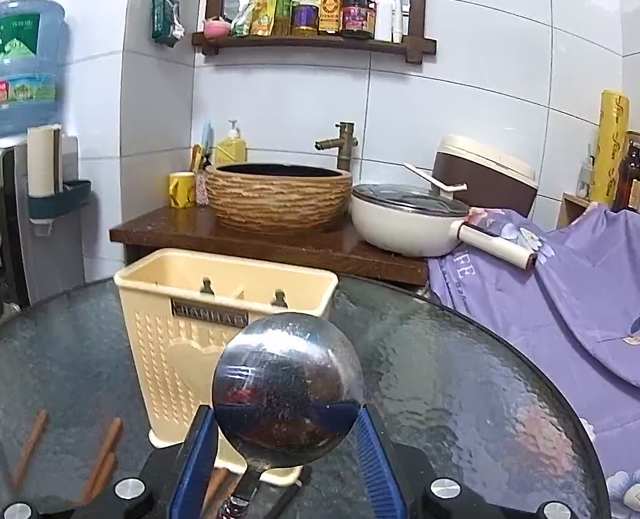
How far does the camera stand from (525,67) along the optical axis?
103.8cm

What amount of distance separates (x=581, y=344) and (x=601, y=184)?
2.060 feet

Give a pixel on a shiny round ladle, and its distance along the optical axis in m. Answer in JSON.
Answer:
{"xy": [286, 389], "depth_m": 0.108}

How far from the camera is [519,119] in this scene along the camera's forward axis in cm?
109.5

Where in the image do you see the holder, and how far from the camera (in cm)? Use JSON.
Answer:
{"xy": [184, 348], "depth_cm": 24.0}

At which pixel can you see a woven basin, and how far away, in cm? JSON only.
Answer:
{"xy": [279, 198], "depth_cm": 86.9}

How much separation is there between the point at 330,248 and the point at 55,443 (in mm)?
680

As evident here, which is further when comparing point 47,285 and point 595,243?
point 47,285

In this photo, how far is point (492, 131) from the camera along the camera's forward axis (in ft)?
3.69

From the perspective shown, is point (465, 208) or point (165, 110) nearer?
point (465, 208)

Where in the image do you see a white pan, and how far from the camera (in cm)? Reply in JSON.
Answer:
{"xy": [407, 224], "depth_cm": 81.0}

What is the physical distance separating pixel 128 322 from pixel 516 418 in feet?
1.30

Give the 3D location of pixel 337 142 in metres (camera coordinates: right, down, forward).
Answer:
(0.054, -0.344, 1.118)

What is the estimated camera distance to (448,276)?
814 mm

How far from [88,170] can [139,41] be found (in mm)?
395

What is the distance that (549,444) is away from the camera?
0.33 m

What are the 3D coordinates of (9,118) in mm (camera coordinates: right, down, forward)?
(-769, -399, 722)

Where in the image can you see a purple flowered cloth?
(636,348)

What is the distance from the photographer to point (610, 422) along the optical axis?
46.9cm

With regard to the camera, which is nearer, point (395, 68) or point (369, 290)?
point (369, 290)

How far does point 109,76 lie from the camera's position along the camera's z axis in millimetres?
856

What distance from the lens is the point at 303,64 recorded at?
1164 mm
